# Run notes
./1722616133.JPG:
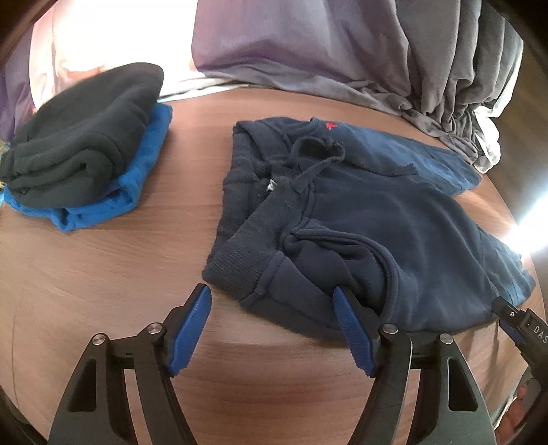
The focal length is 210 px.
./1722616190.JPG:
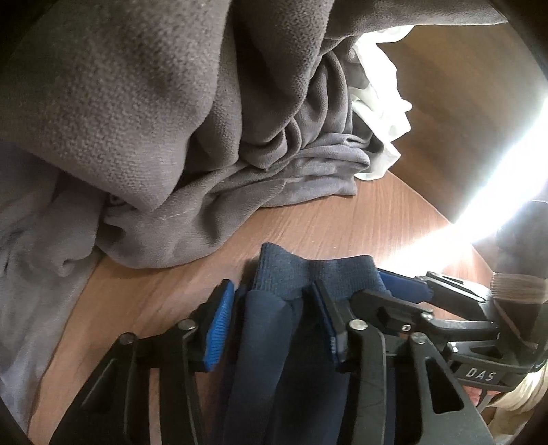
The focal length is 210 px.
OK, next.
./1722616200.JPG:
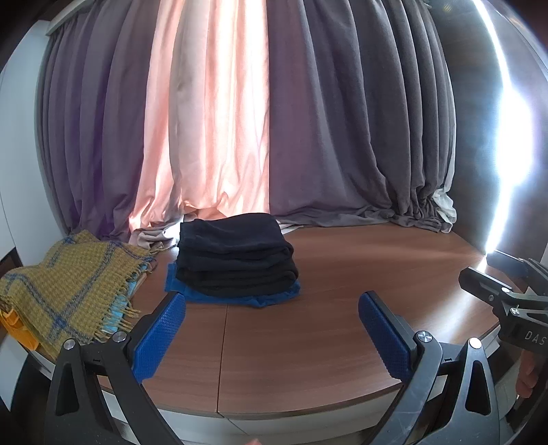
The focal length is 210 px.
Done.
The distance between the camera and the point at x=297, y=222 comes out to 76.6 centimeters.
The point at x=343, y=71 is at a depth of 50.8 centimeters.
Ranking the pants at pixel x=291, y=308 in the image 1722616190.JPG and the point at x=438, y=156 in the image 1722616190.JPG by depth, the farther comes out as the point at x=438, y=156 in the image 1722616190.JPG.
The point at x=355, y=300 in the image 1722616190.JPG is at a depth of 11.6 centimeters.
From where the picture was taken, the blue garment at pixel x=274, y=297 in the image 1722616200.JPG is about 44.5 centimeters away.
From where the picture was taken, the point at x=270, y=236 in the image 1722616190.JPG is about 16.0 centimeters away.
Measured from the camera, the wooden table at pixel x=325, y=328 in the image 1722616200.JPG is 36.8 centimeters away.
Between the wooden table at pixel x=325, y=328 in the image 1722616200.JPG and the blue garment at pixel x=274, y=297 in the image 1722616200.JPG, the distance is 13.4 centimeters.
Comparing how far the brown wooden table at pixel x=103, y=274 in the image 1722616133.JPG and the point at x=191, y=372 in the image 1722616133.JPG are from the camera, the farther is the brown wooden table at pixel x=103, y=274 in the image 1722616133.JPG.
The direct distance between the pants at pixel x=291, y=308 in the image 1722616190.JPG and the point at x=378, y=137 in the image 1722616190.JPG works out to 17.3 centimeters.
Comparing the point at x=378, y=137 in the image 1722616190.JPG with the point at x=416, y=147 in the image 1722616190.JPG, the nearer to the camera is the point at x=378, y=137 in the image 1722616190.JPG.
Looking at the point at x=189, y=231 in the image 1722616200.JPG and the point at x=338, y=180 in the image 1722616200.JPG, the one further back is the point at x=338, y=180 in the image 1722616200.JPG.
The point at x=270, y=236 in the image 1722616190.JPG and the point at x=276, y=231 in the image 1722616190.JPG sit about 0.6 centimeters from each other.
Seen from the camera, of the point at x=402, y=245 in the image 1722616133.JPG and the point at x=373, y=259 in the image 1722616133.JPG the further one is the point at x=402, y=245 in the image 1722616133.JPG.
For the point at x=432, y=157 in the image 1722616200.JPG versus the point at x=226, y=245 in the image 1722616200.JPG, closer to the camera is the point at x=226, y=245 in the image 1722616200.JPG.
